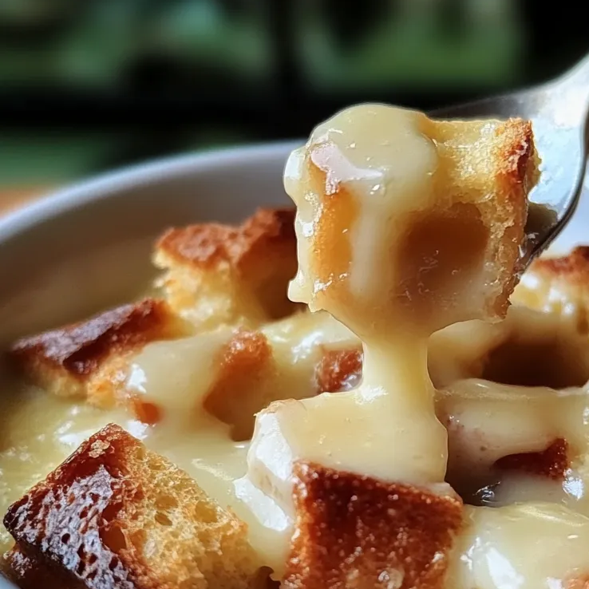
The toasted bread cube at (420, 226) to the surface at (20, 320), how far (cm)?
About 9.5 cm.

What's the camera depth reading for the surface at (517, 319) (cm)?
About 26.6 cm.

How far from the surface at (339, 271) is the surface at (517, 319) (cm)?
About 4.9 cm.

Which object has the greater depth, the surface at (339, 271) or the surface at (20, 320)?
The surface at (20, 320).

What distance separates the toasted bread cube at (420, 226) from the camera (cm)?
About 22.6 cm.

